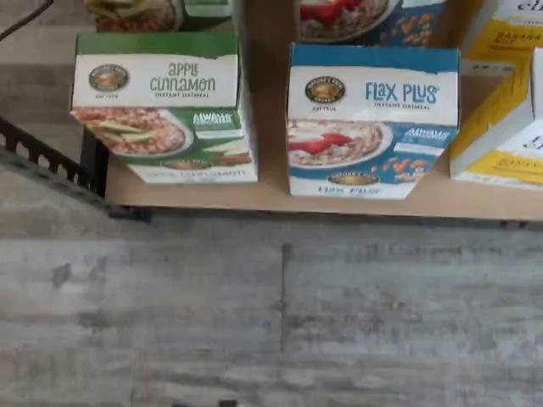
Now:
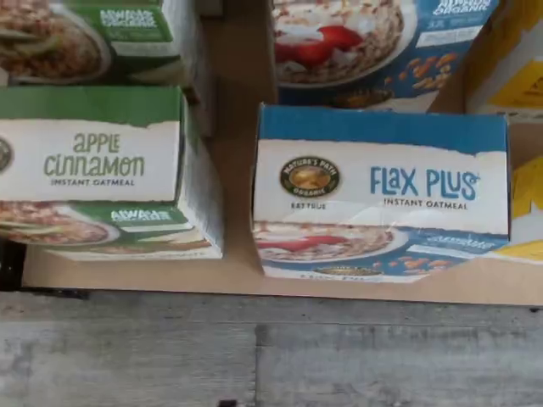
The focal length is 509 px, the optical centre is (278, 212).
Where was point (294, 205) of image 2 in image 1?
[315, 108]
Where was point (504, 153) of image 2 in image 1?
[456, 73]
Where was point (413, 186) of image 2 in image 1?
[394, 94]
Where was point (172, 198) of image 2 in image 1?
[234, 105]
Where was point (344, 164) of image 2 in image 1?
[347, 81]
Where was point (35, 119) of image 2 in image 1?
[142, 54]
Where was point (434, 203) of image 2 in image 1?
[408, 105]
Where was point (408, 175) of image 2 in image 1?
[391, 87]
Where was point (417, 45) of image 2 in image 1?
[403, 5]
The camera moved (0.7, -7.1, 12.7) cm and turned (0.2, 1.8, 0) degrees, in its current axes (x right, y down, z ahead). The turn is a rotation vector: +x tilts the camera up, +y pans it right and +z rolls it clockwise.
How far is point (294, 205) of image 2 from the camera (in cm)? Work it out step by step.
In image 1: (315, 108)
Lens distortion: small
Corrected for the turn = (315, 108) rotated by (-0.2, -1.8, 0) degrees = (299, 110)
Shift in y = 110 - 205 = -95 px
Pixels from centre = 110 - 212 = -102 px
Depth = (focal length × move down - pixels from centre × move ahead) / shift = (509 × (-7.1) - (-102) × 12.7) / (-95) = (-3613.9 - (-1295.4)) / (-95) = -2318.5 / (-95) = 24.4 cm
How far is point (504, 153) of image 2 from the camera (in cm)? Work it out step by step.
In image 1: (456, 73)
Lens distortion: small
Corrected for the turn = (456, 73) rotated by (-0.2, -1.8, 0) degrees = (438, 76)
Shift in y = 76 - 153 = -77 px
Pixels from centre = 76 - 212 = -136 px
Depth = (focal length × move down - pixels from centre × move ahead) / shift = (509 × (-7.1) - (-136) × 12.7) / (-77) = (-3613.9 - (-1727.2)) / (-77) = -1886.7 / (-77) = 24.5 cm
